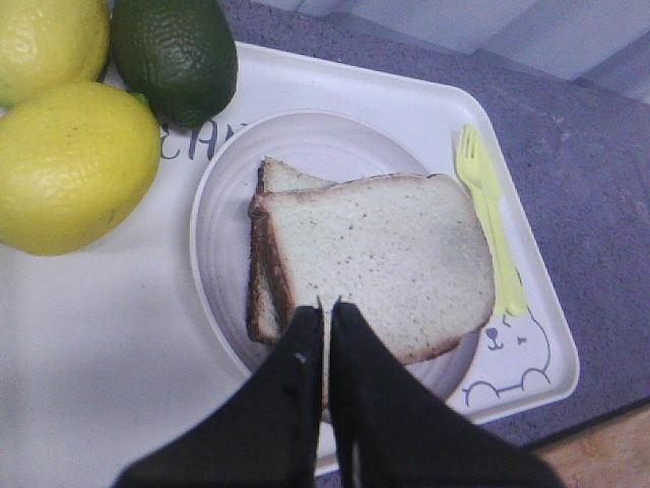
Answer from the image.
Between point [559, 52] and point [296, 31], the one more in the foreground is point [296, 31].
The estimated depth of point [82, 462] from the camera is 209 mm.
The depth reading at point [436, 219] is 291 mm.
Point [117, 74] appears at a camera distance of 272 mm.
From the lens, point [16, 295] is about 220 mm away.
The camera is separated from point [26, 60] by 209 mm.
